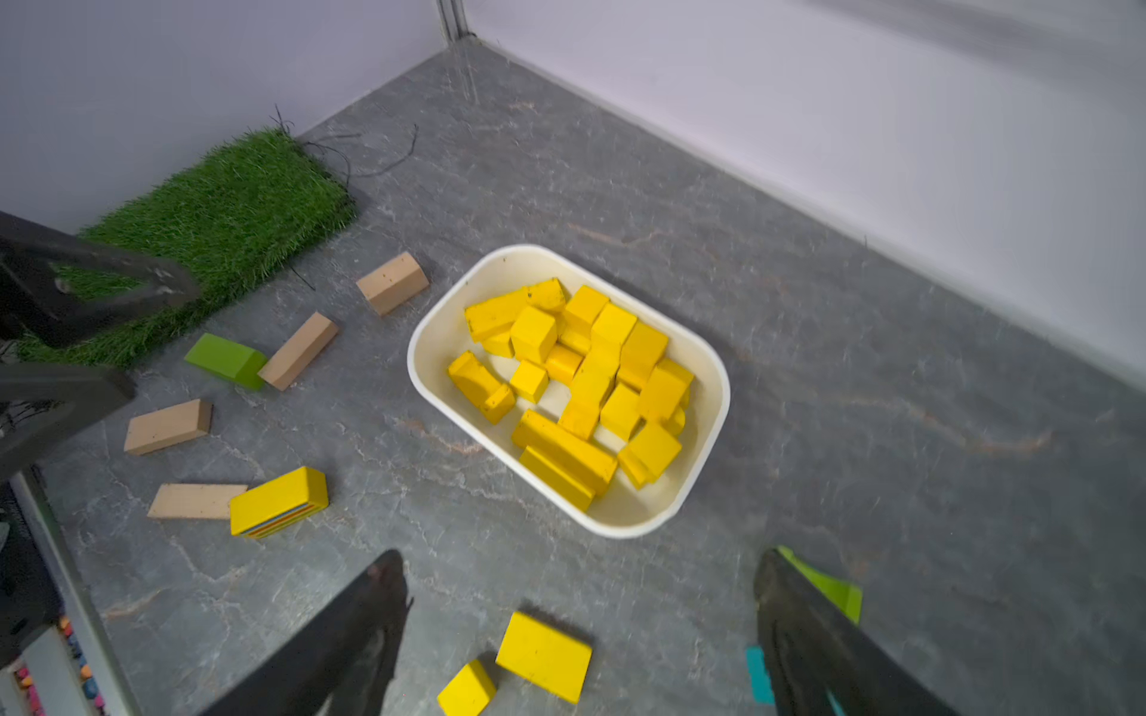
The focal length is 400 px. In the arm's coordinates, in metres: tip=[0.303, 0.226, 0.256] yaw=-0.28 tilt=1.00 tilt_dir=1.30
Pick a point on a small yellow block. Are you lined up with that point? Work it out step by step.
Small yellow block: pixel (547, 657)
Where the gripper would land if it went straight down: (584, 596)
Offset right in the image ≈ -0.025 m
Offset up in the image ≈ -0.034 m
Image right, in the arm's axes = (cos(yaw), sin(yaw)) = (cos(-0.28), sin(-0.28)) = (0.961, -0.276)
Image up, in the arm's axes = (-sin(yaw), cos(yaw)) = (0.276, 0.961)
Move = offset right × image right + offset up × image up = -0.025 × (0.961, -0.276) + (-0.034) × (0.276, 0.961) = (-0.033, -0.026) m
New position = tip + move = (0.303, 0.226) + (-0.033, -0.026) = (0.270, 0.200) m
Length of the move = √((-0.033)² + (-0.026)²) = 0.042 m
Lined up (within 0.02 m)? 0.042 ≥ 0.02, so no
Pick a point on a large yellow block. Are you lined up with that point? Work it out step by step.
Large yellow block: pixel (591, 466)
Where the gripper would land if it went straight down: (584, 596)
Offset right in the image ≈ 0.006 m
Offset up in the image ≈ 0.086 m
Image right, in the arm's axes = (cos(yaw), sin(yaw)) = (cos(-0.28), sin(-0.28)) = (0.961, -0.276)
Image up, in the arm's axes = (-sin(yaw), cos(yaw)) = (0.276, 0.961)
Move = offset right × image right + offset up × image up = 0.006 × (0.961, -0.276) + 0.086 × (0.276, 0.961) = (0.030, 0.081) m
New position = tip + move = (0.303, 0.226) + (0.030, 0.081) = (0.333, 0.307) m
Length of the move = √(0.030² + 0.081²) = 0.086 m
Lined up (within 0.02 m)? 0.086 ≥ 0.02, so no
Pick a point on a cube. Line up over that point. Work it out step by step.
Cube: pixel (535, 326)
Where the gripper would land if it went straight down: (584, 596)
Offset right in the image ≈ -0.040 m
Offset up in the image ≈ 0.184 m
Image right, in the arm's axes = (cos(yaw), sin(yaw)) = (cos(-0.28), sin(-0.28)) = (0.961, -0.276)
Image up, in the arm's axes = (-sin(yaw), cos(yaw)) = (0.276, 0.961)
Move = offset right × image right + offset up × image up = -0.040 × (0.961, -0.276) + 0.184 × (0.276, 0.961) = (0.012, 0.188) m
New position = tip + move = (0.303, 0.226) + (0.012, 0.188) = (0.315, 0.414) m
Length of the move = √(0.012² + 0.188²) = 0.188 m
Lined up already (within 0.02 m)? 0.188 ≥ 0.02, so no
